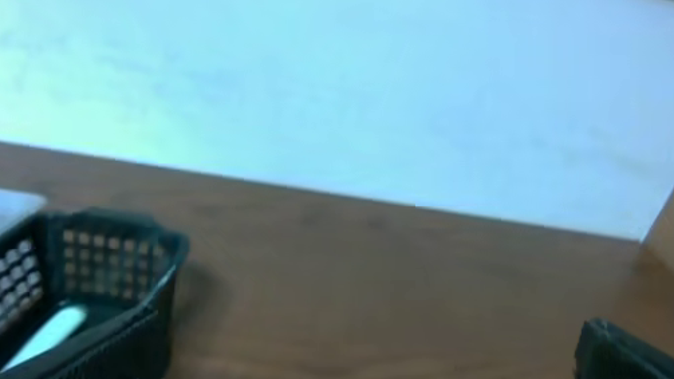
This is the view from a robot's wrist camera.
| depth at pixel <153, 34> | 0.560 metres. |
| depth at pixel <326, 285> | 0.468 metres. |
| depth at pixel <85, 372> | 0.073 metres. |
| depth at pixel <377, 281> | 0.485 metres. |
